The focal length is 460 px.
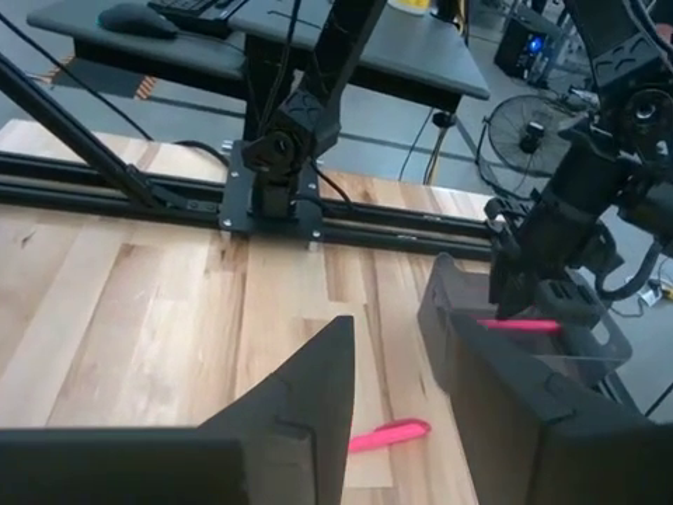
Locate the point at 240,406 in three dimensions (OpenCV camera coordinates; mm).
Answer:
(-13, 21, 63)

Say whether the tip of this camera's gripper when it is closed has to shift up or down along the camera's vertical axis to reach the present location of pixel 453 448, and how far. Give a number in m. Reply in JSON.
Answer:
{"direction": "down", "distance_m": 0.161}

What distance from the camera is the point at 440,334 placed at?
1.499 ft

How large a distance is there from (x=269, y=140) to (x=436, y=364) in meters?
0.294

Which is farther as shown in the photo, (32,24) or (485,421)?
(32,24)

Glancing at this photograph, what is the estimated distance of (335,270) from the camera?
0.557 metres

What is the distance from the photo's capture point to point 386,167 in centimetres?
245.2

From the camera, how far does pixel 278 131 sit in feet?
1.590

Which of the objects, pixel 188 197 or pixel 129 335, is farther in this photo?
pixel 188 197

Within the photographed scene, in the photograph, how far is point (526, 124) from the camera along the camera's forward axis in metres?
2.619

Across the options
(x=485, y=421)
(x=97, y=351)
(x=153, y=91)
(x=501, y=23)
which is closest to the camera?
(x=485, y=421)

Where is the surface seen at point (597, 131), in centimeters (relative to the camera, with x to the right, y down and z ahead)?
(22.0, -10.2, 36.8)

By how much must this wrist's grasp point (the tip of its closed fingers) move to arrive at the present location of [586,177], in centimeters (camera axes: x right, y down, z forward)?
(19.9, -8.3, 26.8)

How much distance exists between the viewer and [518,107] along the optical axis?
102.42 inches

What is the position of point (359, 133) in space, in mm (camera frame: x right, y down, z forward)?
(141, -697, 2674)

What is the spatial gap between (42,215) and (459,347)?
0.557 metres

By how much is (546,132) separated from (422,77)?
223.0 cm

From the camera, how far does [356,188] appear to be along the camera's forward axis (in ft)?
2.295

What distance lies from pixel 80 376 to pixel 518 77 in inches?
204.53

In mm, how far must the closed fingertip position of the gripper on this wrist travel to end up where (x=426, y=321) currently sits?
399

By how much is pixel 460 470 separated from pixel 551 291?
180mm

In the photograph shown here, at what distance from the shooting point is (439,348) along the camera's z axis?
1.491 feet

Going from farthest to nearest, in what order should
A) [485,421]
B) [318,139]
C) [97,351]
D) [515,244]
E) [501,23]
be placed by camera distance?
[501,23] → [318,139] → [515,244] → [97,351] → [485,421]

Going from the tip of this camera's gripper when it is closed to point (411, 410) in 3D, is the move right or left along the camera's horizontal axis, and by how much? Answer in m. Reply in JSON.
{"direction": "right", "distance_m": 0.056}

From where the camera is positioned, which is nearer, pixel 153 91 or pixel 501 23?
pixel 153 91

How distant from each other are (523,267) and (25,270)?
1.608ft

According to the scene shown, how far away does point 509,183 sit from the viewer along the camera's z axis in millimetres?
2701
